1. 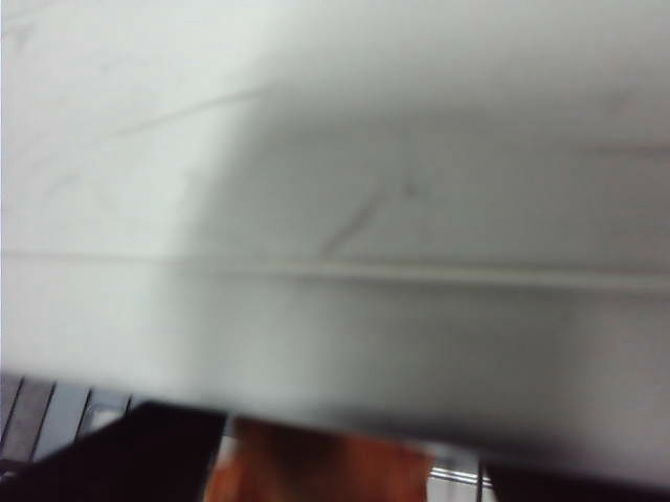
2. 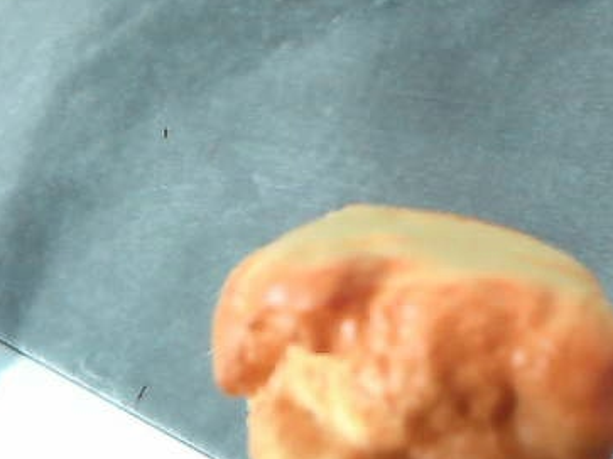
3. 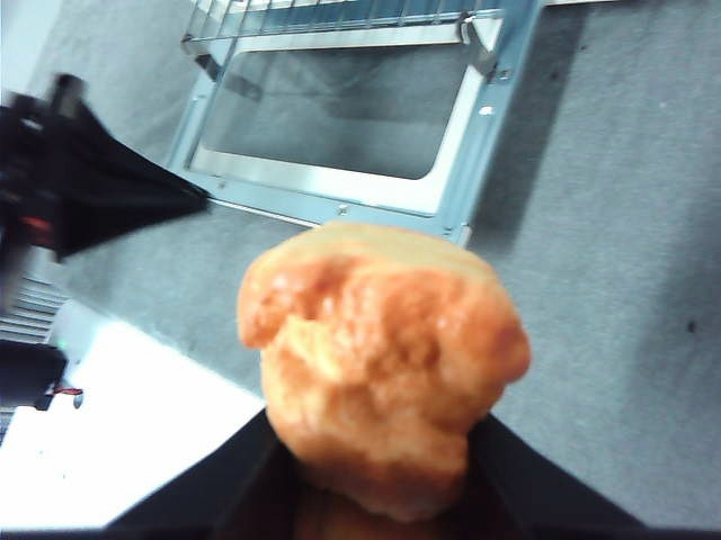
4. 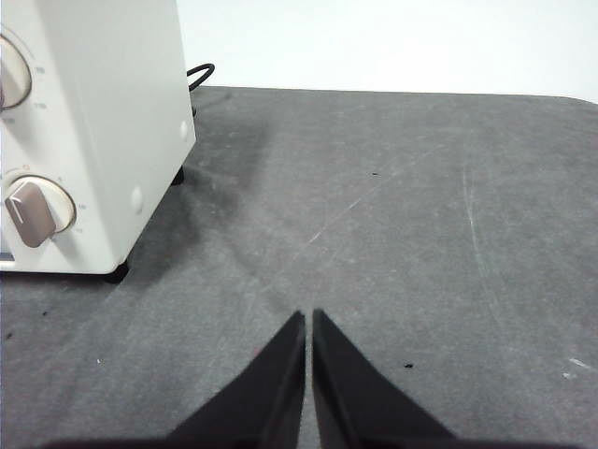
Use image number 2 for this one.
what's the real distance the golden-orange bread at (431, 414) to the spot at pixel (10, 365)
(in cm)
49.0

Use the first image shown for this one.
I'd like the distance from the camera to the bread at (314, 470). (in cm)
13.8

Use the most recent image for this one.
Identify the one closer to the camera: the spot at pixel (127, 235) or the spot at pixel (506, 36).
spot at pixel (127, 235)

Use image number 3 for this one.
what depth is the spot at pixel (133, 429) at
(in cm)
43.3

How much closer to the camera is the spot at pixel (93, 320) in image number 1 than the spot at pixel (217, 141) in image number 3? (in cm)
37.2

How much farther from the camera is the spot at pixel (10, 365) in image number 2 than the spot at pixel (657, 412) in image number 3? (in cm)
28.0

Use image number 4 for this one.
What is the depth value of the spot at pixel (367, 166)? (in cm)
46.1

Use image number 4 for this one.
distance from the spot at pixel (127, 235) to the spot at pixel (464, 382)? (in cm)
22.4

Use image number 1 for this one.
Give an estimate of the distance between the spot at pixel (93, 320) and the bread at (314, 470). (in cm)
7.7

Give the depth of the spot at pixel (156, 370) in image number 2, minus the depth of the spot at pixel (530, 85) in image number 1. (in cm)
33.2

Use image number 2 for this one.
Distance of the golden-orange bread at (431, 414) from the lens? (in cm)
7.5

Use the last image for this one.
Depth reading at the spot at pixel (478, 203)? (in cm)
40.3

